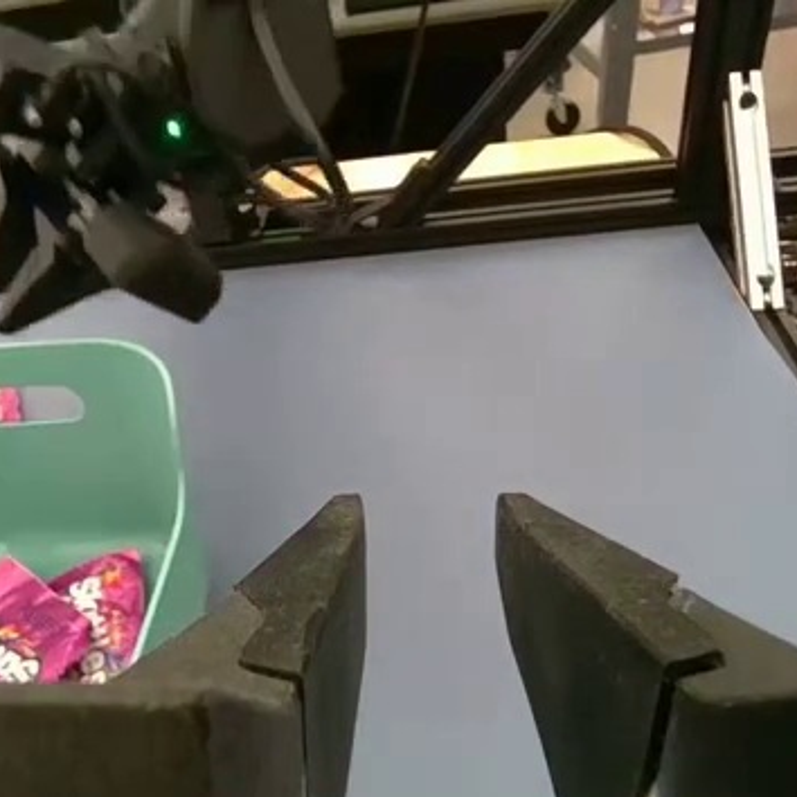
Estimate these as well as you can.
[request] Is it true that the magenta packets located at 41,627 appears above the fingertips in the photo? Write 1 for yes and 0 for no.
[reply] 0
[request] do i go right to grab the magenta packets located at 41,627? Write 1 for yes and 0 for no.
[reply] 0
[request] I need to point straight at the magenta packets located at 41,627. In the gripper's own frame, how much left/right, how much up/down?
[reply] left 15.7 centimeters, down 15.1 centimeters
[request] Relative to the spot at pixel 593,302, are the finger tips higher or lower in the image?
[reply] lower
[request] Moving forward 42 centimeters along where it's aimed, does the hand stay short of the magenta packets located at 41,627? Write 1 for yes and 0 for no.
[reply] 0
